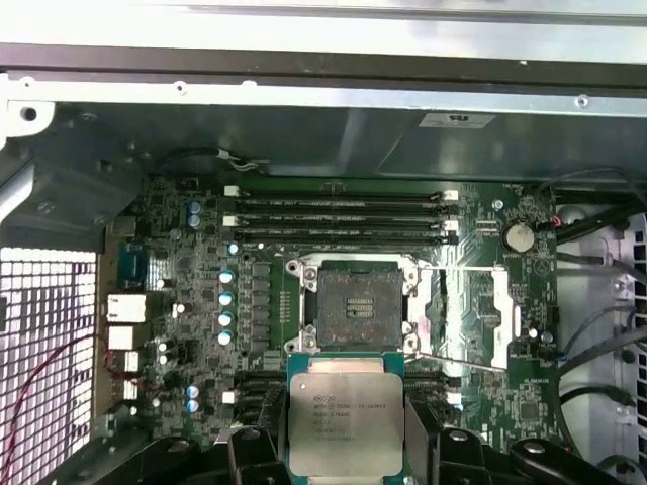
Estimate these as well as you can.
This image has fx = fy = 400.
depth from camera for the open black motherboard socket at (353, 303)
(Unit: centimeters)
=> 27.9 centimeters
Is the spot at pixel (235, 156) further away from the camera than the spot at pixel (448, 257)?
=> no
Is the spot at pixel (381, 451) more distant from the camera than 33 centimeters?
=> no
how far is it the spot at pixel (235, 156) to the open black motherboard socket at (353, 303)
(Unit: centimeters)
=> 12.6 centimeters
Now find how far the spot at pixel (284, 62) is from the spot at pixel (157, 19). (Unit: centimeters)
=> 23.3 centimeters
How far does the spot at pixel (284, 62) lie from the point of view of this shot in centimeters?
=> 13.3 centimeters
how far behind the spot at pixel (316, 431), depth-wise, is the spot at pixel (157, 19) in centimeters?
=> 15.2 centimeters
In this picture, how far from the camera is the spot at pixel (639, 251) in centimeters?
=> 29.1 centimeters
